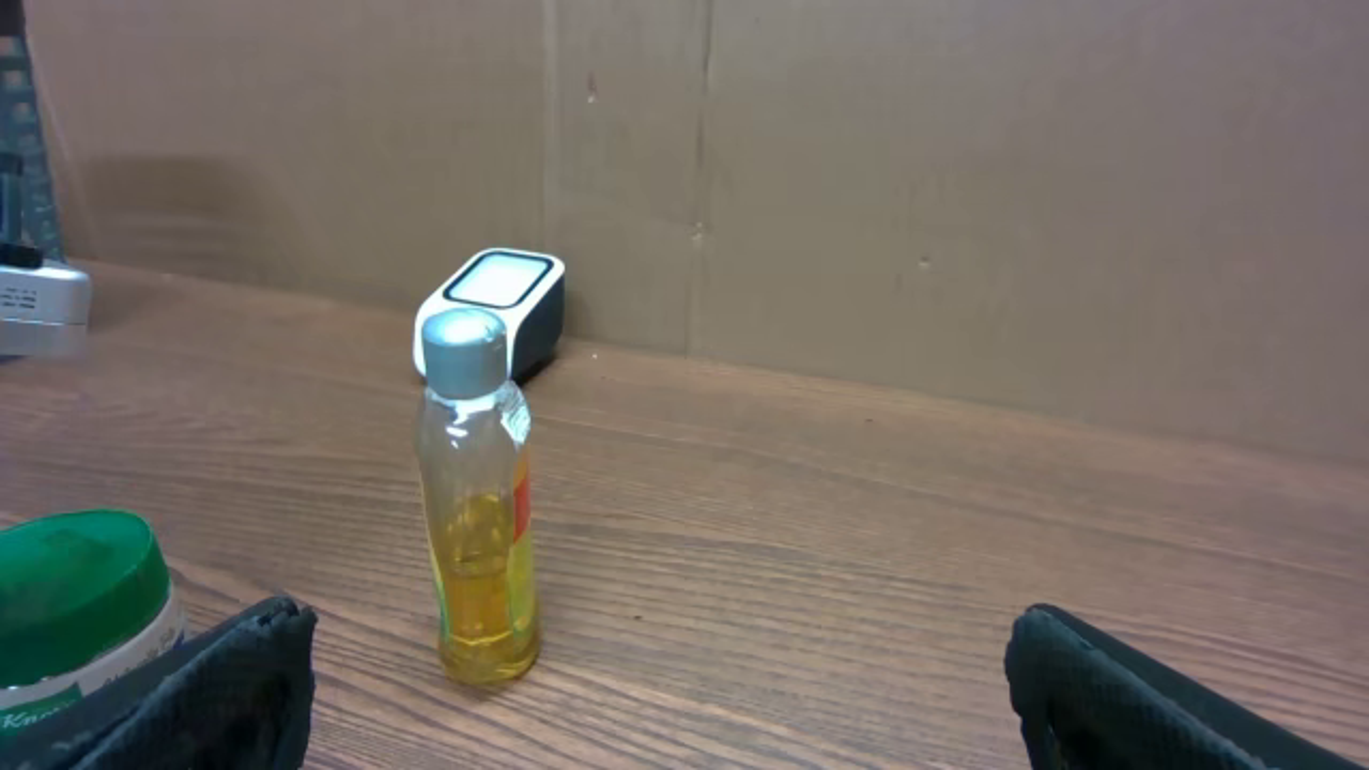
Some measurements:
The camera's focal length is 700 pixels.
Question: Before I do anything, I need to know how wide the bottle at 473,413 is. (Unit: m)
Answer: 0.040 meters

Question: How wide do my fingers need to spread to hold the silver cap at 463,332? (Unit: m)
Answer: 0.029 meters

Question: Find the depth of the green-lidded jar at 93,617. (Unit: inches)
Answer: 9.0 inches

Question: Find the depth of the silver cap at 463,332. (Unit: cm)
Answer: 25.4 centimeters

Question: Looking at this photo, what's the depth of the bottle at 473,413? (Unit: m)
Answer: 0.263 meters

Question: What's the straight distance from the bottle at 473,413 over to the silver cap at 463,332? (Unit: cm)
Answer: 3.1 centimeters

